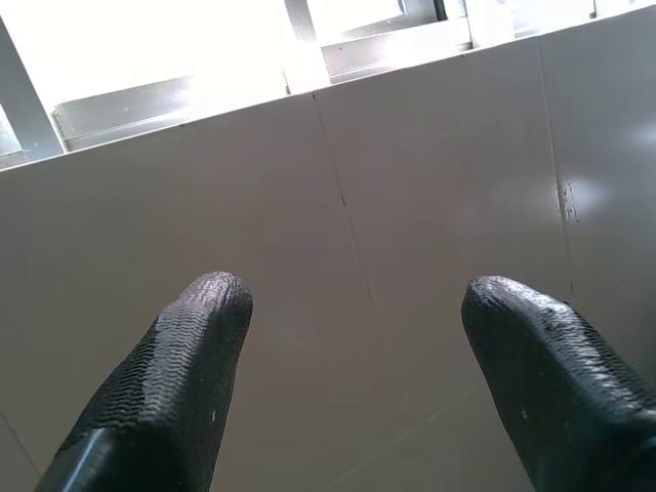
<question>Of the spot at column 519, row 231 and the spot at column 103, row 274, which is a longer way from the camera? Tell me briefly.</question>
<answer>I think the spot at column 519, row 231.</answer>
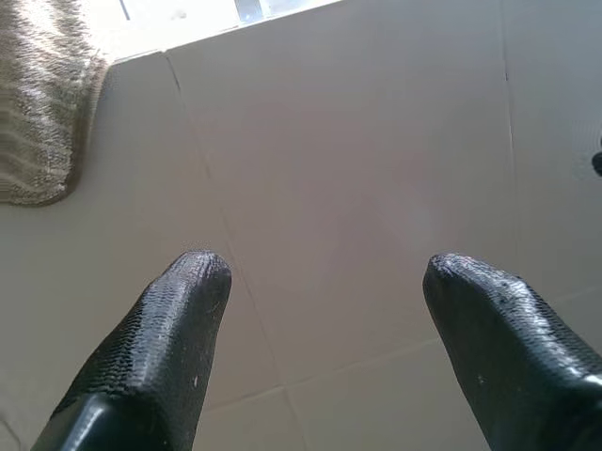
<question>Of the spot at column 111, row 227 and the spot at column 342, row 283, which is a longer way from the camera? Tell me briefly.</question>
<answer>I think the spot at column 342, row 283.</answer>
